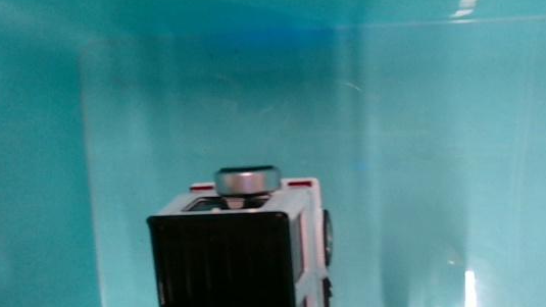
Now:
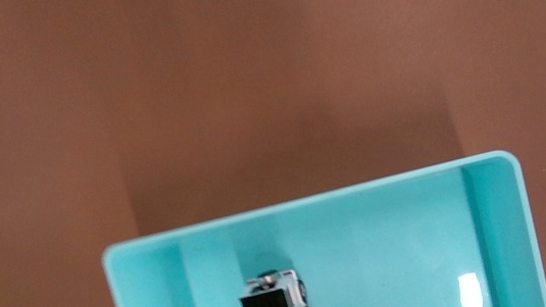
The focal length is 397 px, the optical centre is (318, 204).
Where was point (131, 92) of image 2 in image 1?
out of view
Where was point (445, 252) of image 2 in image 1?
out of view
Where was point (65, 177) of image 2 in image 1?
out of view
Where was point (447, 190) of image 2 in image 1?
out of view
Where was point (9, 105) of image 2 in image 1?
out of view
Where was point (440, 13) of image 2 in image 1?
out of view
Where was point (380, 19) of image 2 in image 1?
out of view
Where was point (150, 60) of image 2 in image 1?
out of view
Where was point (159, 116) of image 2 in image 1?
out of view
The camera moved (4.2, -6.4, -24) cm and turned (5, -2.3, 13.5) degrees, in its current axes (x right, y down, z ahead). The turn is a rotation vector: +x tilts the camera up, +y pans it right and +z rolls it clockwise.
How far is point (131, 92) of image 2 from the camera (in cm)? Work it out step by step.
Same point in image 1: out of view, so can't triangulate
Depth ≈ 40.2 cm
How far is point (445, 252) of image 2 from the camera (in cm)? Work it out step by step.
Same point in image 1: out of view, so can't triangulate
Depth ≈ 37.4 cm
